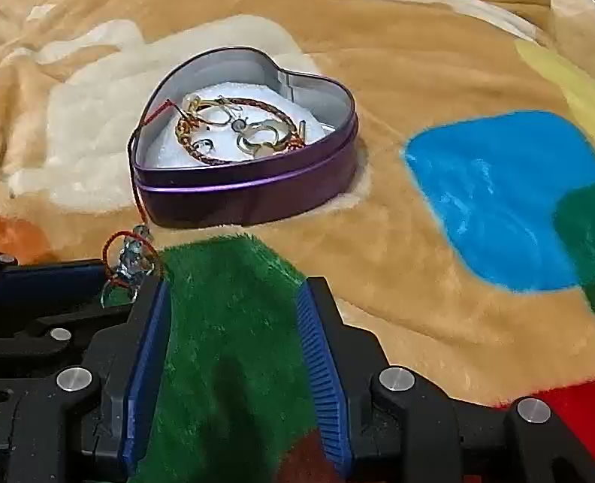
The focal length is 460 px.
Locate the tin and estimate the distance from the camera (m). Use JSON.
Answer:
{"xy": [245, 170], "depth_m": 0.180}

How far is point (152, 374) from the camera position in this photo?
9.0 centimetres

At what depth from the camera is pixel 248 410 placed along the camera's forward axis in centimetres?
15.2

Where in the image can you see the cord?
(131, 255)

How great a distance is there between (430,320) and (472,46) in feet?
0.602

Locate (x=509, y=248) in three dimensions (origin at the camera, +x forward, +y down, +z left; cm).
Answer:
(17.8, 0.5, -8.8)

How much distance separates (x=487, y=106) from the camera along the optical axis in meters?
0.225

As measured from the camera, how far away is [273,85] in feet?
0.758

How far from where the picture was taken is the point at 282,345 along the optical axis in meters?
0.163

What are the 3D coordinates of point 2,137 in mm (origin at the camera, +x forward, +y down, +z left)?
(247, -63, 187)

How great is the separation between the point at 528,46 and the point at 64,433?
316 mm

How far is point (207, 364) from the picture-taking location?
0.163 m

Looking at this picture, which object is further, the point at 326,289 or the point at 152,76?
the point at 152,76

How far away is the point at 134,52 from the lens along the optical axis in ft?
0.921

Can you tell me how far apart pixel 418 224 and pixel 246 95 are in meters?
0.111

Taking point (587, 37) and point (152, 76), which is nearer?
point (152, 76)

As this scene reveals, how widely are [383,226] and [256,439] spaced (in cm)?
9.8

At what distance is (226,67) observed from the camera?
0.236 metres

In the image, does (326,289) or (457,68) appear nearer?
(326,289)
